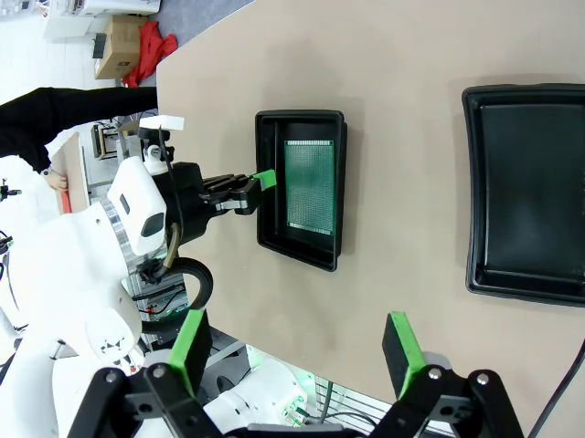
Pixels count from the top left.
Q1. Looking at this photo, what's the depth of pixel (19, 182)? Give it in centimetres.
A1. Somewhere near 210.0 centimetres.

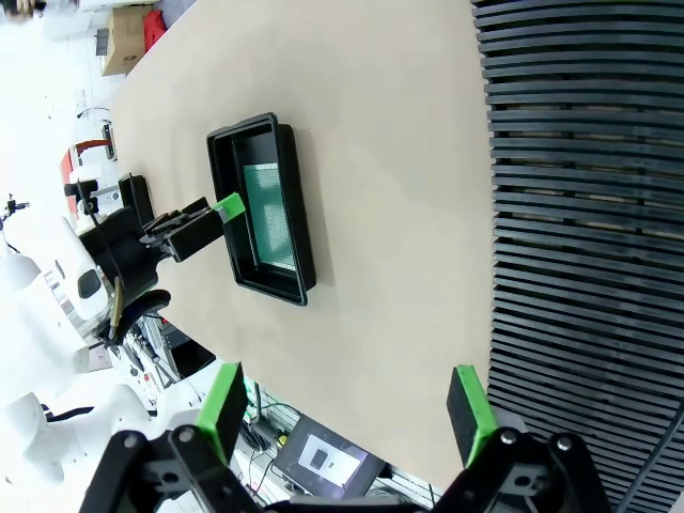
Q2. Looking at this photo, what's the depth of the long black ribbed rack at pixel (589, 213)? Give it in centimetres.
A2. Somewhere near 17.4 centimetres.

